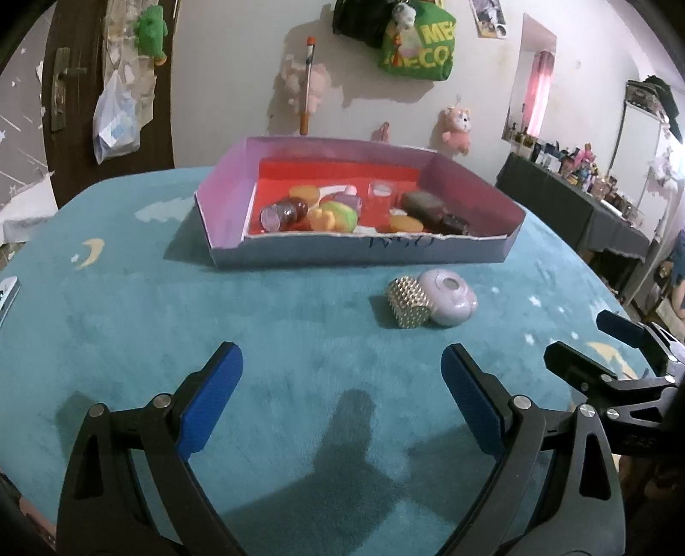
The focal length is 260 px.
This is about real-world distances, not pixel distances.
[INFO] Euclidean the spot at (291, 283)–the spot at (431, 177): 33.1 cm
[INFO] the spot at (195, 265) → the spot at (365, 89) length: 117.3 cm
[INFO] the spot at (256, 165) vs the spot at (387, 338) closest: The spot at (387, 338)
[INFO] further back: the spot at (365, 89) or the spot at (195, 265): The spot at (365, 89)
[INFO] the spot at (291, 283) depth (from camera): 20.7 cm
